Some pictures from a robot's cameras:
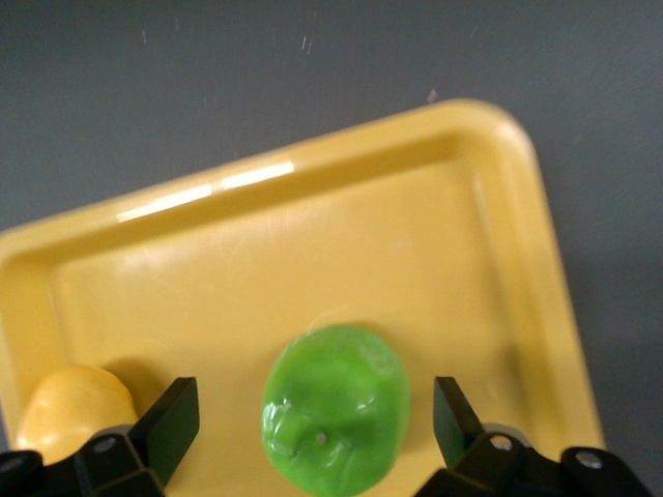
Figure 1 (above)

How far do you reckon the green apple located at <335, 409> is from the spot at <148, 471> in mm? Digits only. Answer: 97
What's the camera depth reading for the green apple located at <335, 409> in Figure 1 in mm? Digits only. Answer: 175
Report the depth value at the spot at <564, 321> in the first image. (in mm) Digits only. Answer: 192
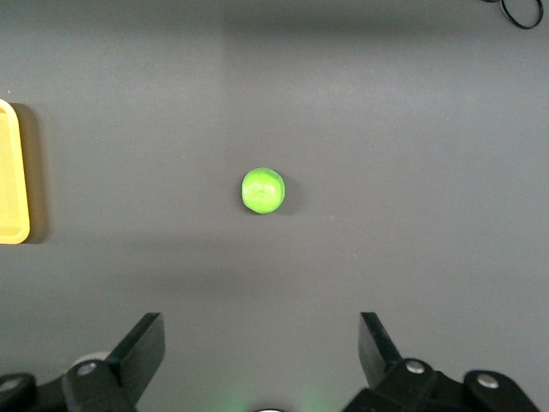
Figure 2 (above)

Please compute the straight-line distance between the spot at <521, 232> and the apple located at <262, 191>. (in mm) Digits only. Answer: 480
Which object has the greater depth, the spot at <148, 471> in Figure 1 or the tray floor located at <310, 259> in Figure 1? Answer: tray floor located at <310, 259> in Figure 1
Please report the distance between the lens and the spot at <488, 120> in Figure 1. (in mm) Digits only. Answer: 195
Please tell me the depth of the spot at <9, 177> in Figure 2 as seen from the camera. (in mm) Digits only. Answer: 618
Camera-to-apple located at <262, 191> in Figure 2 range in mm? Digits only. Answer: 543
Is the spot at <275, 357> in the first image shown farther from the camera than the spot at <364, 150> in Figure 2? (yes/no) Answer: No
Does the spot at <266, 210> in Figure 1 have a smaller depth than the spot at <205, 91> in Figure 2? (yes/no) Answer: Yes
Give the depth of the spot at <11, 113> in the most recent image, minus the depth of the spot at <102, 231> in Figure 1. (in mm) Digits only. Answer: 343
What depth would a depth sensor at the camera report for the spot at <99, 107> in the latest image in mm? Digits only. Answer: 591
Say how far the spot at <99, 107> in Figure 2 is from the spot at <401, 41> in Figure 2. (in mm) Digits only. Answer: 537
